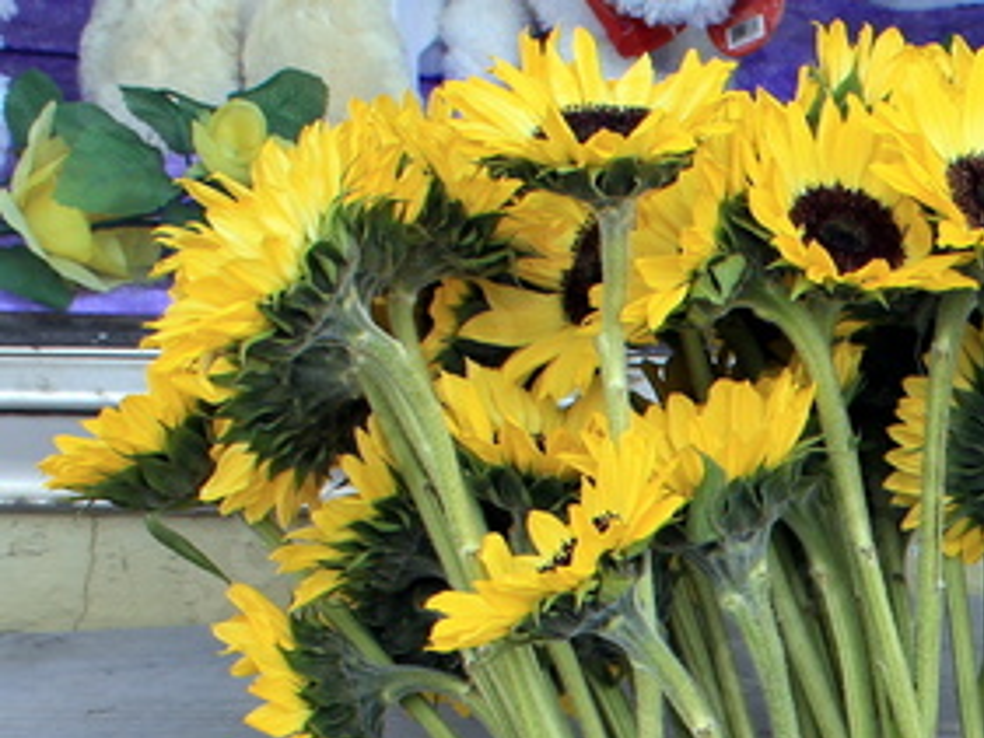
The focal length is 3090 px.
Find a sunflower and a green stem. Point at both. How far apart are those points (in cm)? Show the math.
Sunflower: pixel (306, 295), depth ≈ 127.2 cm
Green stem: pixel (901, 687), depth ≈ 135.9 cm
Difference in the image plane ≈ 29.4 cm
Depth difference = 135.9 − 127.2 = 8.7 cm
Distance = √(difference in the image plane² + depth difference²) = √(29.4² + 8.7²) = 30.7 cm
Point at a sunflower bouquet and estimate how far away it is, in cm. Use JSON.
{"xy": [772, 498], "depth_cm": 131.4}
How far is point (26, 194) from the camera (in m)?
2.002
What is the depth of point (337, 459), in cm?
140.5
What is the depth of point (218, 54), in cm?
201.5
